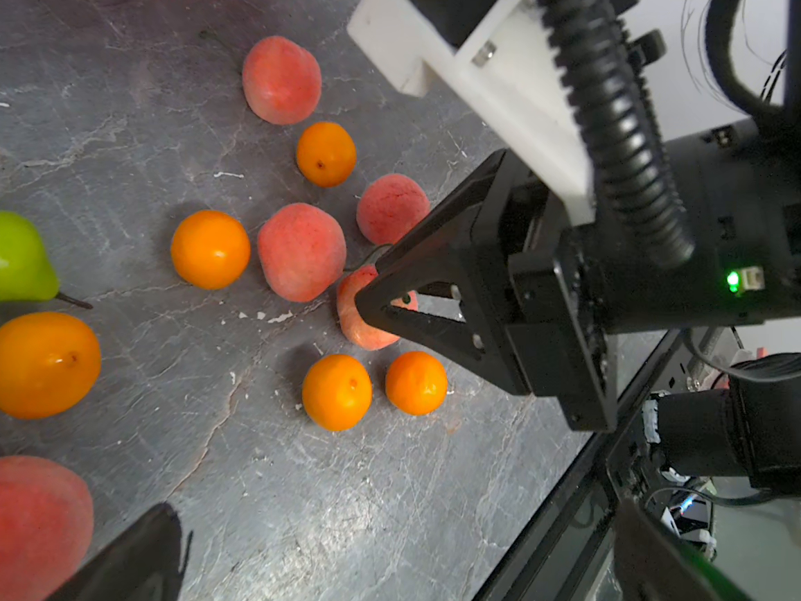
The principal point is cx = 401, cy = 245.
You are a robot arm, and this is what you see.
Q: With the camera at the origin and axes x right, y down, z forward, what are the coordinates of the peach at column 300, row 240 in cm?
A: [-4.4, -0.6, 21.2]
